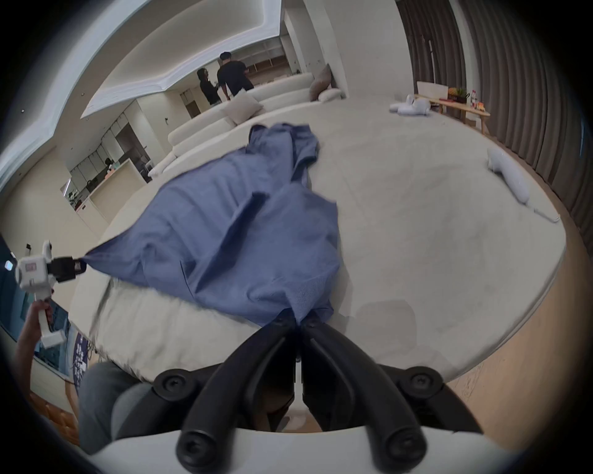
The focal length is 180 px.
the surface at (430,332) or the surface at (278,84) farther away = surface at (278,84)
the surface at (412,201) compared to the surface at (155,168), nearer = surface at (412,201)
the surface at (355,178) / the surface at (412,201) distance (cm) = 9.2
